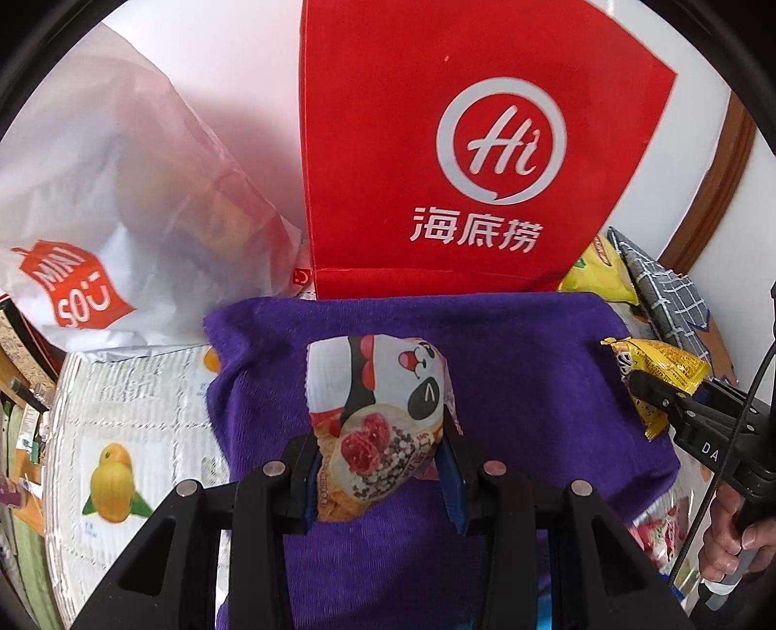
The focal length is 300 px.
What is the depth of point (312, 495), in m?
0.074
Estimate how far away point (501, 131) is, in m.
0.127
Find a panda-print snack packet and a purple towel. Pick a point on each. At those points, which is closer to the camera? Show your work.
Panda-print snack packet: at (378, 392), depth ~ 8.5 cm
Purple towel: at (542, 399), depth ~ 21.1 cm
Compare the depths: 8.5 < 21.1
Closer: panda-print snack packet
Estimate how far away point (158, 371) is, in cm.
19.2
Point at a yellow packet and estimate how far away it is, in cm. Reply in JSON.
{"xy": [599, 272], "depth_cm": 27.1}
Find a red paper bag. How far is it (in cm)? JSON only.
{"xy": [473, 141], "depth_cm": 13.4}
